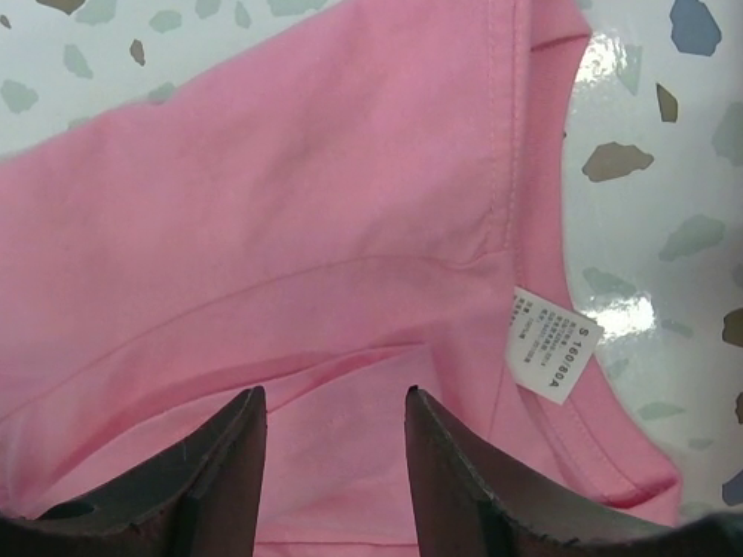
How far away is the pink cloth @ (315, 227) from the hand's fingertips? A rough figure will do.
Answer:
0.08 m
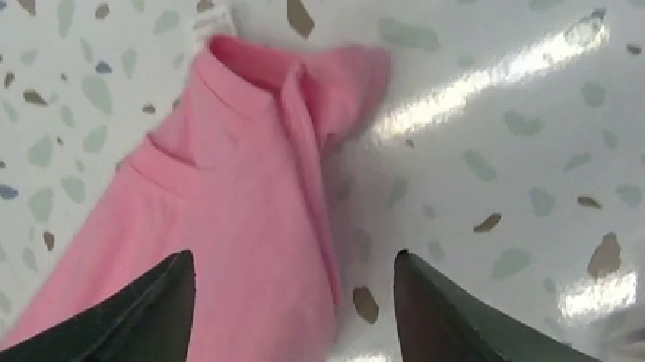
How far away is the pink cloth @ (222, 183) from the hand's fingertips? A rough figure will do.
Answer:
0.15 m
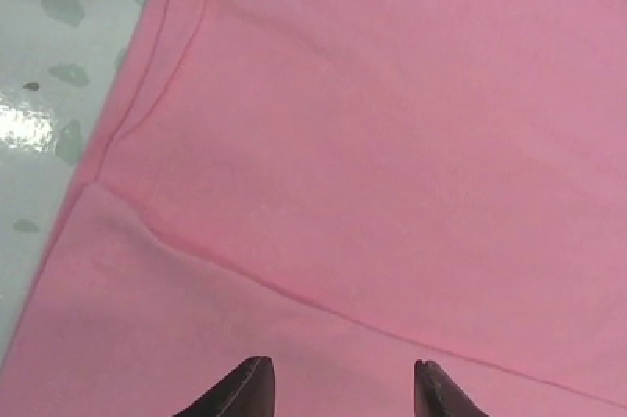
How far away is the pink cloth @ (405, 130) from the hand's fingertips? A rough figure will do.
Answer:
0.17 m
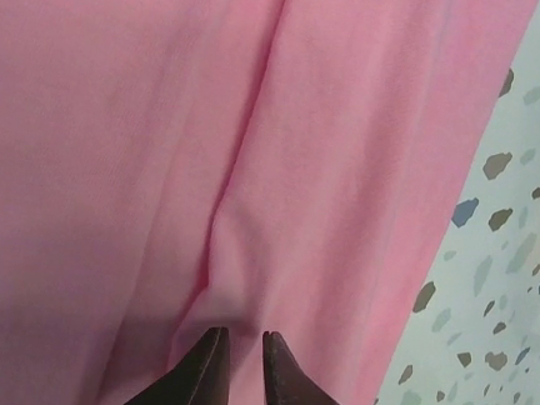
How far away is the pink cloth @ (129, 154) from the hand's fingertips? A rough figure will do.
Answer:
0.06 m
